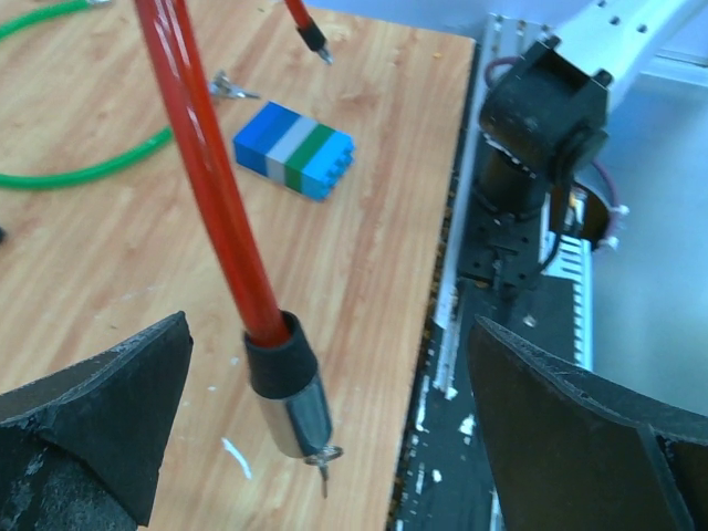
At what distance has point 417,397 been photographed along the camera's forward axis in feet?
1.220

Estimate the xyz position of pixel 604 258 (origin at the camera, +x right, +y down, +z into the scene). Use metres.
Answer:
(0.231, -0.007, 0.450)

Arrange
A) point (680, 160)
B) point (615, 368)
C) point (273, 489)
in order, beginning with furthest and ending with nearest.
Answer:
point (680, 160) > point (615, 368) > point (273, 489)

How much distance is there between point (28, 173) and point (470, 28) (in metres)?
0.567

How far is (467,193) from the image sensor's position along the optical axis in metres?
0.471

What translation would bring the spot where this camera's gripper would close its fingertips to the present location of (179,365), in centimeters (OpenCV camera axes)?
(-4.3, 1.0, -1.2)

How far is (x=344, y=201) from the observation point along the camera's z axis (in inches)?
18.08

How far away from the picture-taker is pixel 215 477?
0.325 meters

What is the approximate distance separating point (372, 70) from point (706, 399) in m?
0.459

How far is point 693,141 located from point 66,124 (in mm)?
678

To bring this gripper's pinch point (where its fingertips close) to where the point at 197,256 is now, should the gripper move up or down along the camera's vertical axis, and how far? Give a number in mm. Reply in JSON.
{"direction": "up", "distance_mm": 27}

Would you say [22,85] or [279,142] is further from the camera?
[22,85]

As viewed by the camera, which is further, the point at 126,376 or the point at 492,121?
the point at 492,121

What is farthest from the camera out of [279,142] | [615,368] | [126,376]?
[279,142]

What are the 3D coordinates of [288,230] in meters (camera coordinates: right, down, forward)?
(-0.061, -0.032, 0.436)

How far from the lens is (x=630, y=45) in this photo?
334 millimetres

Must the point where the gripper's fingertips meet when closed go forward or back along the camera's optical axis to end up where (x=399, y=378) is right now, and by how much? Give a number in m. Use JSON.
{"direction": "forward", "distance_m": 0.225}

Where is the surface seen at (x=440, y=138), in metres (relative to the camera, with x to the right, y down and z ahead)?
(0.092, -0.135, 0.515)

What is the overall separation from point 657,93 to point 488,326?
598 millimetres

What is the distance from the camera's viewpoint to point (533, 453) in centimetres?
10.2

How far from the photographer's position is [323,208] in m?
0.453

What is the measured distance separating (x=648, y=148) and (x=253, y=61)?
0.454 m

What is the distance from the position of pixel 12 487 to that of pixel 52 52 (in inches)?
24.66

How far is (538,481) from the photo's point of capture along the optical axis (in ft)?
0.327

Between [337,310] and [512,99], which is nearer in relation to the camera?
[512,99]

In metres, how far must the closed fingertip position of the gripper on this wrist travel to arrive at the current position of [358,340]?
0.243

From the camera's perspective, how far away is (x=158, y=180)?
0.453m
